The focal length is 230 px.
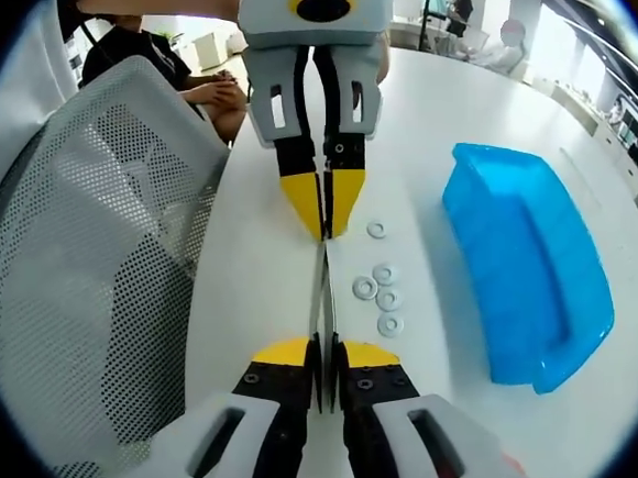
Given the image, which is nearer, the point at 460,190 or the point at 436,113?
the point at 460,190

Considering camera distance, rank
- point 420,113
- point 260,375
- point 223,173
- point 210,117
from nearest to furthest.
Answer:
point 260,375
point 223,173
point 420,113
point 210,117

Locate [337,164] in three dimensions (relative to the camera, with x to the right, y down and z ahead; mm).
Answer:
(10, -43, 129)

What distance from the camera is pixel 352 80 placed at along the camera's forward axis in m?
0.110

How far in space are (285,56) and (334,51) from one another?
0.028 m

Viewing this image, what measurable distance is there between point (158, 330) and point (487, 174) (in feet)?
0.927

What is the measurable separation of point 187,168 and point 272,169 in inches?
3.28

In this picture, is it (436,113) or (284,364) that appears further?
(436,113)

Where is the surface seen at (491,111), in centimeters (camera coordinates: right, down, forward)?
(29.3, -21.9, 27.2)

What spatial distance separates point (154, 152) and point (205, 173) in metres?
0.059

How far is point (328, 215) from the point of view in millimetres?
145

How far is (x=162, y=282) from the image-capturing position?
14.9 cm

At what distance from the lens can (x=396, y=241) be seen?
6.09 inches

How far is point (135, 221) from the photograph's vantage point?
0.145 metres

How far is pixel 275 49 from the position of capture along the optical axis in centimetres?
9.7

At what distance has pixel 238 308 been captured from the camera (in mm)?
136

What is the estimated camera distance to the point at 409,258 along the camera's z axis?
5.79 inches
